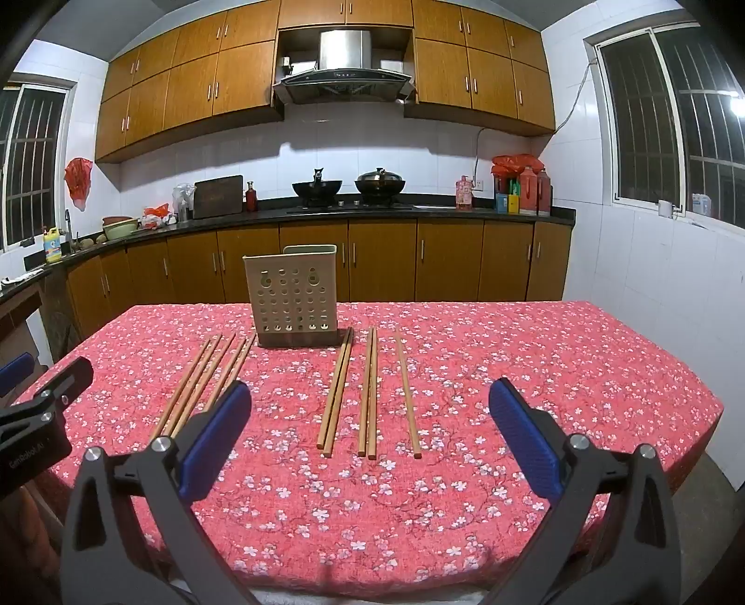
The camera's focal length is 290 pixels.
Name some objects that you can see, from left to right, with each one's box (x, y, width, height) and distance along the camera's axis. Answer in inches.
1. wooden chopstick: [172, 333, 64, 104], 12.1 in
2. beige plastic utensil holder: [243, 245, 100, 103], 15.8 in
3. black wok: [292, 181, 50, 20], 63.3 in
4. wooden chopstick: [323, 328, 31, 130], 9.4 in
5. black wok: [355, 180, 51, 19], 66.1 in
6. wooden chopstick: [366, 327, 12, 133], 11.9 in
7. pink plastic bottle: [455, 175, 18, 35], 76.7 in
8. red plastic bag: [491, 154, 53, 24], 72.3 in
9. red thermos: [519, 166, 19, 49], 66.3 in
10. pink plastic bottle: [537, 168, 14, 48], 67.5 in

